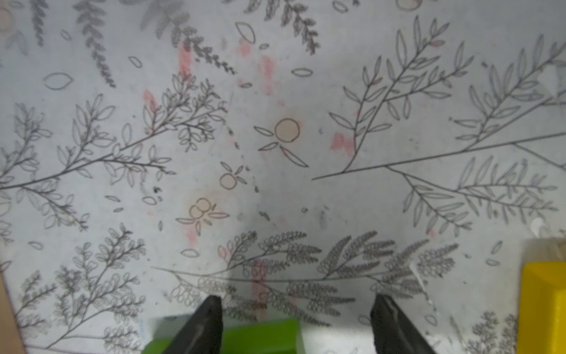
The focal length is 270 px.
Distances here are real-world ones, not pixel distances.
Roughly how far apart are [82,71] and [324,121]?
0.089m

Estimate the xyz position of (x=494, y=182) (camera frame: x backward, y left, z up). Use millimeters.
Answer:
(-92, -75, -2)

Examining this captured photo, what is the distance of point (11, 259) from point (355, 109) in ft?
0.479

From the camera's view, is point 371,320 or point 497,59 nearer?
point 497,59

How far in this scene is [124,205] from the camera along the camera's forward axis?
0.109 m

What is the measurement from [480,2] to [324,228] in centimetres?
8.8

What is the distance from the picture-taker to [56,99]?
10.3 cm

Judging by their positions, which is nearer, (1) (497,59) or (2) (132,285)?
(1) (497,59)

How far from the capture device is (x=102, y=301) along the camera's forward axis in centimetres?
11.7

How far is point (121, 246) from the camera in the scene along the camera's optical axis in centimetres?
11.2

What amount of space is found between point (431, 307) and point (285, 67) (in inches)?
3.91

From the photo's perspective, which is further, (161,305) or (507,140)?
(161,305)

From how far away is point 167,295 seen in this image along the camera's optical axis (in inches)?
4.49

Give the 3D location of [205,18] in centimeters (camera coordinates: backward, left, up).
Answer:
(-9.2, 2.7, 5.1)

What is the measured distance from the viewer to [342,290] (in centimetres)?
10.6

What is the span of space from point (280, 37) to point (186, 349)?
90 mm

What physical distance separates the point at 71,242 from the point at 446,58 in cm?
15.3

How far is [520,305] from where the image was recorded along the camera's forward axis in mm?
99

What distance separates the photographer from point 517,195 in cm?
9.2

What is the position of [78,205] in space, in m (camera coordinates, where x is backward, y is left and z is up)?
(-0.111, 0.079, -0.010)

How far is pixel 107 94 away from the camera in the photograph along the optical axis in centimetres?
10.1
